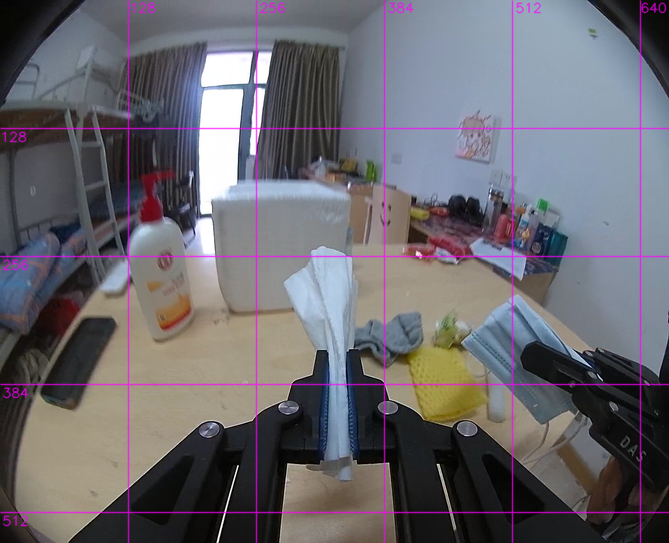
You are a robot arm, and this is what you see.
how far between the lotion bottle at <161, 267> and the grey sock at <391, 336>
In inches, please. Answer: It comes to 10.8 in.
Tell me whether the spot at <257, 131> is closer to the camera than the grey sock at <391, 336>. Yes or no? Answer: no
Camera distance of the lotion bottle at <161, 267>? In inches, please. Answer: I'd estimate 9.4 in.
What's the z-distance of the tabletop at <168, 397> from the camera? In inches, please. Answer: The tabletop at <168, 397> sits about 8.0 in away.
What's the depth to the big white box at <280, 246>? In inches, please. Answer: The big white box at <280, 246> sits about 12.3 in away.
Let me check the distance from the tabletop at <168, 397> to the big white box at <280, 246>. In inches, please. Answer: My estimate is 8.7 in.
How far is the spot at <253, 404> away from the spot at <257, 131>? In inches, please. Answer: Straight line: 148.6 in.
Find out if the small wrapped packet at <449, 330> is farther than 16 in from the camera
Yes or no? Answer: no
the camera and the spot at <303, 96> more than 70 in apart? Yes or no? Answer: yes
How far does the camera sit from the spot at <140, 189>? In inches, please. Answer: Its depth is about 91.1 in.
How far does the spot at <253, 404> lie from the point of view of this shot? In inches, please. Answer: Roughly 8.7 in.
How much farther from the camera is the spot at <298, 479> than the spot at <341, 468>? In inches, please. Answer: 2.9 in.
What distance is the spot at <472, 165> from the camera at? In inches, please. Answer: Its depth is about 49.0 in.
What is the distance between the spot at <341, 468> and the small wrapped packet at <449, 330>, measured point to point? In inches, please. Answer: About 9.7 in apart.
